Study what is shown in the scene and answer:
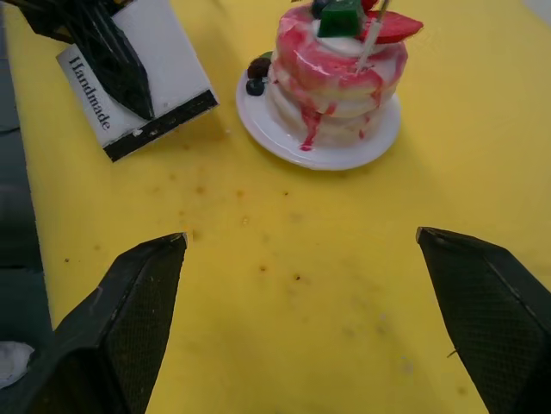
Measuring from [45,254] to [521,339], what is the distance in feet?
0.758

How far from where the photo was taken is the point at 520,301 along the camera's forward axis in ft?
0.205

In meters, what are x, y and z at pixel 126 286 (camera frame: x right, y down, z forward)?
(-0.030, 0.016, 0.067)

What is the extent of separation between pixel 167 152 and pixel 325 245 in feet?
0.415

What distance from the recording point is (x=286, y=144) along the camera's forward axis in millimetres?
237

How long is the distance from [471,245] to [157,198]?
189 millimetres

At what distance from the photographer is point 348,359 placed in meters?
0.189

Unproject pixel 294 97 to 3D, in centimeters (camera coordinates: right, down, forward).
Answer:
(1.2, -6.8, 21.4)

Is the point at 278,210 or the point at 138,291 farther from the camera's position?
the point at 278,210

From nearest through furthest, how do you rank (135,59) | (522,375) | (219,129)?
(522,375) → (135,59) → (219,129)

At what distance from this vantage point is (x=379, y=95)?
20.6 cm

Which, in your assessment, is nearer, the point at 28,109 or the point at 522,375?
the point at 522,375

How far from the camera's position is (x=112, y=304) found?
6.2 cm

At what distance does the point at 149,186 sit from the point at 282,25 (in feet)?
0.436

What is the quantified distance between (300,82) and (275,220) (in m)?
0.088

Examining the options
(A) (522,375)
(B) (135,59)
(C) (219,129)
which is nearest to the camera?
(A) (522,375)

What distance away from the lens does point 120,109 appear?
0.691ft

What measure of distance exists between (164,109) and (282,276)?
125 millimetres

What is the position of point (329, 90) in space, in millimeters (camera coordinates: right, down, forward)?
(32, -67, 197)

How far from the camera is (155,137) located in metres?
0.215

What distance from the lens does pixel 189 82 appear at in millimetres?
205

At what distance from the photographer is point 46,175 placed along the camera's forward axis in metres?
0.220
